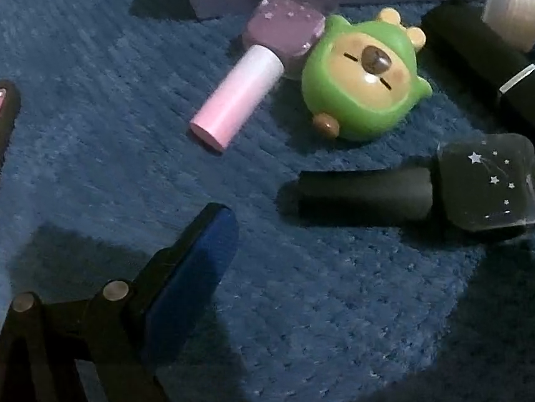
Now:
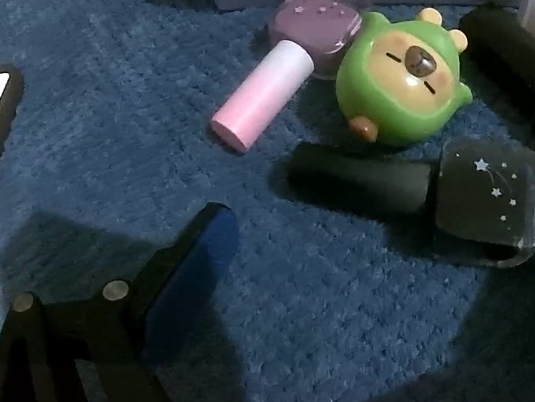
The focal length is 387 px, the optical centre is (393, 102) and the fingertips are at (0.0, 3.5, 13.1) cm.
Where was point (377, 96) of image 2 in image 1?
[336, 94]
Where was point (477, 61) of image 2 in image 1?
[439, 56]
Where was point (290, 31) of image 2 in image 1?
[261, 36]
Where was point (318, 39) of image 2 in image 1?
[287, 42]
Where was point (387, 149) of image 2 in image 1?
[350, 144]
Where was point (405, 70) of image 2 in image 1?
[362, 68]
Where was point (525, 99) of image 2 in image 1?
[485, 91]
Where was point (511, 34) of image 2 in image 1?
[469, 28]
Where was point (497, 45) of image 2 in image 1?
[454, 40]
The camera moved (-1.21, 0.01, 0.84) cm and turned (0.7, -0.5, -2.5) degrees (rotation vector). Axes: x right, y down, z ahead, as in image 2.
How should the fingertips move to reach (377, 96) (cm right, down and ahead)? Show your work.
In image 1: (336, 94)
Lens distortion: small
Corrected for the turn = (336, 94) rotated by (-0.7, 0.5, 2.5) degrees = (340, 96)
Shift in x = 340 - 377 = -37 px
Pixels from centre = 340 - 393 = -53 px
Depth = (focal length * move right - pixels from centre * move ahead) / shift = (387 * (-1.21) - (-53) * 0.84) / (-37) = (-468.27 - (-44.52)) / (-37) = -423.75 / (-37) = 11.5 cm
Right of the camera = (x - centre x) * depth / focal length = (377 - 393) * 11.5 / 387 = -0.5 cm
Down from the camera = (y - centre y) * depth / focal length = (96 - 102) * 11.5 / 387 = -0.2 cm
Offset = (right, down, depth) - fingertips = (-0.5, -0.2, 11.5) - (0.0, 3.5, 13.1) = (-0.5, -3.7, -1.6) cm
Would closing now pinch that exact spot? no
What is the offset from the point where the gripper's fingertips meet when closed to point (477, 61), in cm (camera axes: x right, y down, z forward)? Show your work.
In image 1: (439, 56)
Lens distortion: small
Corrected for the turn = (439, 56) rotated by (-0.7, 0.5, 2.5) degrees = (444, 63)
Shift in x = 444 - 477 = -33 px
Pixels from centre = 444 - 393 = 51 px
Depth = (focal length * move right - pixels from centre * move ahead) / shift = (387 * (-1.21) - 51 * 0.84) / (-33) = (-468.27 - 42.84) / (-33) = -511.11 / (-33) = 15.5 cm
Right of the camera = (x - centre x) * depth / focal length = (477 - 393) * 15.5 / 387 = 3.4 cm
Down from the camera = (y - centre y) * depth / focal length = (61 - 102) * 15.5 / 387 = -1.6 cm
Offset = (right, down, depth) - fingertips = (3.4, -1.6, 15.5) - (0.0, 3.5, 13.1) = (3.4, -5.1, 2.4) cm
Would closing now pinch that exact spot? no
